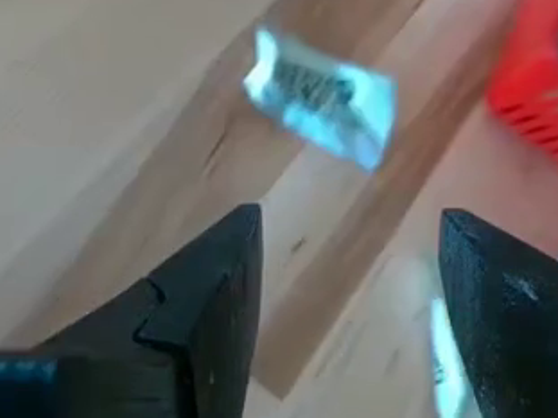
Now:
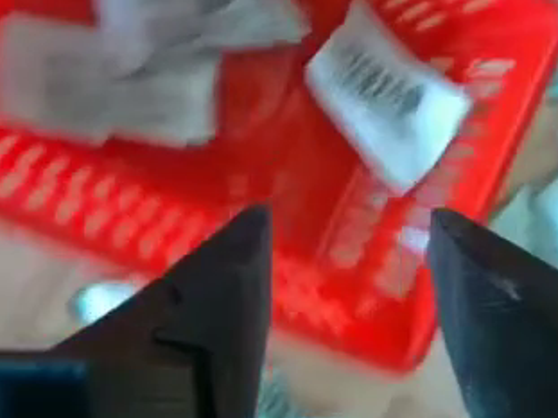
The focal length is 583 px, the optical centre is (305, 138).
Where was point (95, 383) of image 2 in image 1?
on the gripper
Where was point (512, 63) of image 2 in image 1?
out of view
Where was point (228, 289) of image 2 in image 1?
on the gripper
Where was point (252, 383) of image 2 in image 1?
on the gripper
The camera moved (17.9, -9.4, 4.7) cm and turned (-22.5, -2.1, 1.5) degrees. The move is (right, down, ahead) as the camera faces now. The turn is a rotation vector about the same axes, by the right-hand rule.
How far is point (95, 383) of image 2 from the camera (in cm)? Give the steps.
Same point in image 1: it moves with the camera, so can't triangulate
Depth by eye ≈ 3.6 cm
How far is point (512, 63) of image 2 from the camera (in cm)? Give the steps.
Same point in image 1: out of view, so can't triangulate
Depth by eye ≈ 17.3 cm
